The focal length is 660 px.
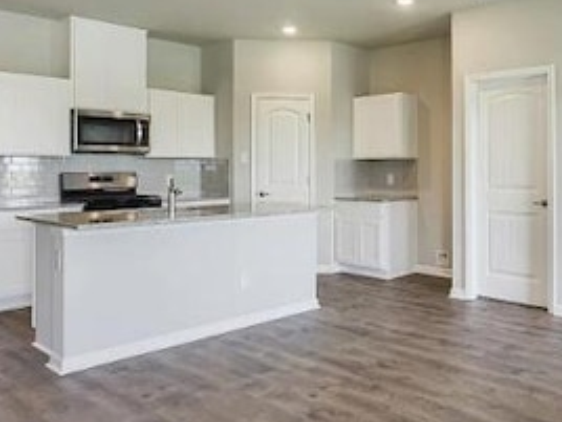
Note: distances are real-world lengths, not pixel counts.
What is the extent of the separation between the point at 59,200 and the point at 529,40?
4658mm

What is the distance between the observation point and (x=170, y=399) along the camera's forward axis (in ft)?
11.7

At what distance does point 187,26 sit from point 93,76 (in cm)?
108

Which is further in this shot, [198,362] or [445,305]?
[445,305]

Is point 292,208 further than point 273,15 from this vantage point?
No

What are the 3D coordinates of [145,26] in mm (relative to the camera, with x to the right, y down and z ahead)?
(-1317, -1855, 7209)

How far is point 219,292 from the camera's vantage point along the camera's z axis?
4962mm

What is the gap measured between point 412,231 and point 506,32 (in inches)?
107

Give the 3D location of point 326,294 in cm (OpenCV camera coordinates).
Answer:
(46, 82, 640)

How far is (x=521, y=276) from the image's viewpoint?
5.65 meters

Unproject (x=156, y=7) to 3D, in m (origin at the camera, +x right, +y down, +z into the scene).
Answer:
(-1.08, -1.83, 6.44)

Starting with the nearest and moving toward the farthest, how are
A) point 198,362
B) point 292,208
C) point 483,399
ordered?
point 483,399
point 198,362
point 292,208

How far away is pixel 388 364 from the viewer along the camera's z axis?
402 cm

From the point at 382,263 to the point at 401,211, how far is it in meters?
0.66

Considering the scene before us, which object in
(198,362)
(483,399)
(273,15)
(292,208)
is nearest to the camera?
(483,399)

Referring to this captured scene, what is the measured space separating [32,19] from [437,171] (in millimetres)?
4299

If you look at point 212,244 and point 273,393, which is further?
point 212,244

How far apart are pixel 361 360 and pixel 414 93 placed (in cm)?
427

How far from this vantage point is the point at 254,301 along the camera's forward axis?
5.21m

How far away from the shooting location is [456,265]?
609 cm

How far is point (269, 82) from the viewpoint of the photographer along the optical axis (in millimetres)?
7818

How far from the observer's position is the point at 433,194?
24.4 ft

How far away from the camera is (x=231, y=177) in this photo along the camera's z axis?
7934 mm
